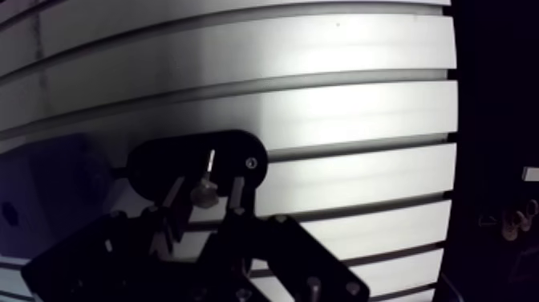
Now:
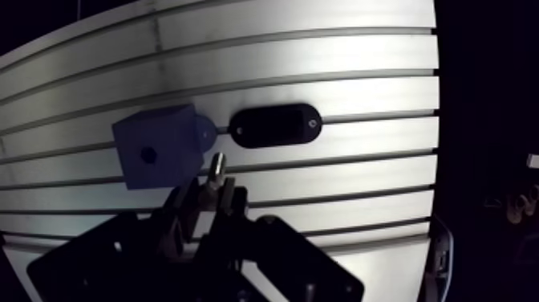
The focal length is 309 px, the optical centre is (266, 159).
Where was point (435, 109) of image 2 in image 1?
[450, 132]
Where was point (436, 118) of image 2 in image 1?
[453, 146]
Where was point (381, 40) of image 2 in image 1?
[367, 22]
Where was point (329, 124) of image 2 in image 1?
[281, 161]
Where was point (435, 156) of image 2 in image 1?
[448, 202]
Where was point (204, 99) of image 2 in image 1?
[94, 126]
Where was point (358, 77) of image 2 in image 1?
[331, 83]
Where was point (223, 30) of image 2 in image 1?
[117, 19]
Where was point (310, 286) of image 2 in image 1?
on the gripper
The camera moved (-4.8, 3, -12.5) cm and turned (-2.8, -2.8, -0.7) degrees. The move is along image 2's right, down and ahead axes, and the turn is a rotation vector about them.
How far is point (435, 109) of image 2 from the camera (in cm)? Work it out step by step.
Same point in image 1: (450, 132)
Lens distortion: too large to triangulate
Depth ≈ 31.9 cm
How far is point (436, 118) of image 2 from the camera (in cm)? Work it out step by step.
Same point in image 1: (453, 146)
Lens distortion: too large to triangulate
Depth ≈ 32.2 cm
